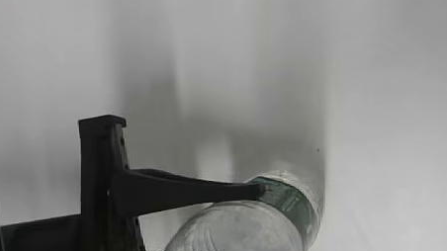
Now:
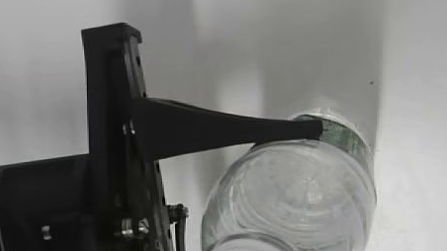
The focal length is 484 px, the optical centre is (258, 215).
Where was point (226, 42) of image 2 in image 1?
[201, 119]
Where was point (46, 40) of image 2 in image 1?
[60, 118]
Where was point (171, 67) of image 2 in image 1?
[158, 138]
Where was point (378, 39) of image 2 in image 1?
[320, 114]
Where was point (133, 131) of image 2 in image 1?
[114, 196]
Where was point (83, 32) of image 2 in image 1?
[79, 121]
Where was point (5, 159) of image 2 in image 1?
[26, 215]
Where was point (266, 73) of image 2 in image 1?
[234, 142]
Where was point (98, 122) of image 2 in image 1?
[88, 189]
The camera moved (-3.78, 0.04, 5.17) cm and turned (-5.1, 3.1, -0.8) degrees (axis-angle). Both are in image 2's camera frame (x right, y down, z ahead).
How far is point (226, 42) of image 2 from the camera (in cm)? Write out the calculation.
In image 1: (201, 119)
Lens distortion: small
Corrected for the turn = (201, 119) rotated by (5.1, -3.1, 0.8) degrees = (174, 71)
Parallax in x = 174 - 226 = -52 px
Pixels from centre = 174 - 258 = -84 px
Depth = (focal length * move right - pixels from centre * move ahead) / parallax = (484 * (-3.78) - (-84) * 5.17) / (-52) = (-1829.52 - (-434.28)) / (-52) = -1395.24 / (-52) = 26.8 cm
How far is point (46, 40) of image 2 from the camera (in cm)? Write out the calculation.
In image 1: (60, 118)
Lens distortion: small
Corrected for the turn = (60, 118) rotated by (5.1, -3.1, 0.8) degrees = (25, 66)
Parallax in y = 66 - 40 = 26 px
Pixels from centre = 66 - 215 = -149 px
Depth = (focal length * move down - pixels from centre * move ahead) / parallax = (484 * 0.04 - (-149) * 5.17) / 26 = (19.36 - (-770.33)) / 26 = 789.69 / 26 = 30.4 cm
